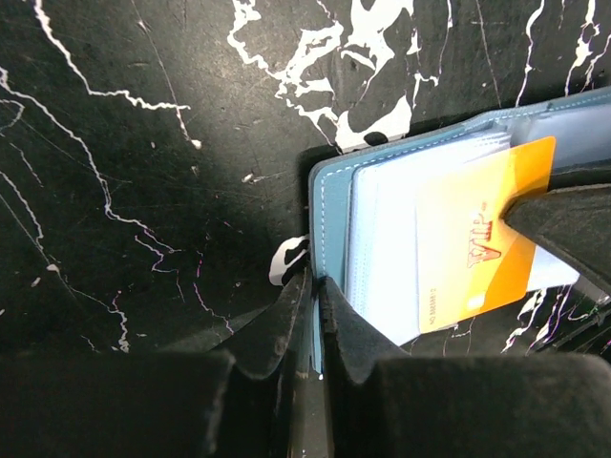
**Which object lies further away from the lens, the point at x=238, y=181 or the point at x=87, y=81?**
The point at x=238, y=181

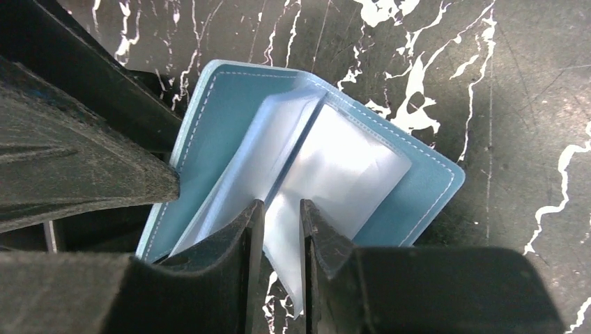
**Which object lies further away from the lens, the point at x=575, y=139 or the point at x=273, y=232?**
The point at x=273, y=232

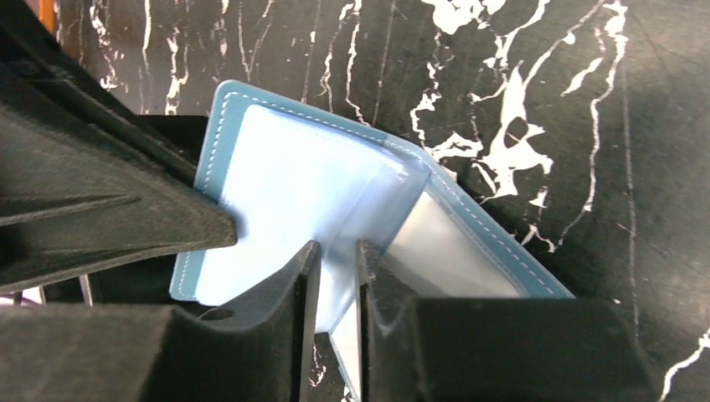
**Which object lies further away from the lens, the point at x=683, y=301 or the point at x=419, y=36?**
The point at x=419, y=36

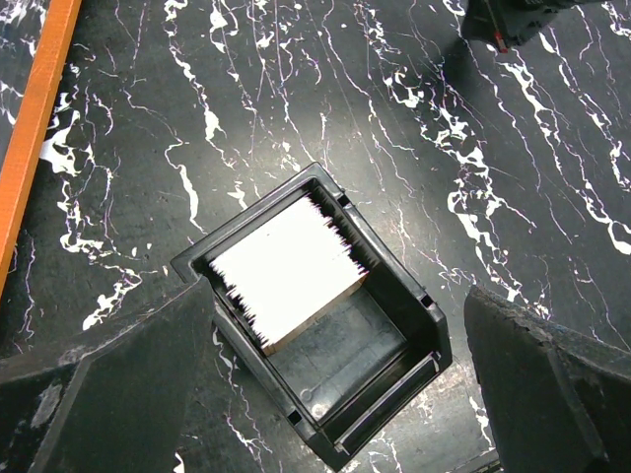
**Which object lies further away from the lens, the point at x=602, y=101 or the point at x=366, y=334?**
The point at x=602, y=101

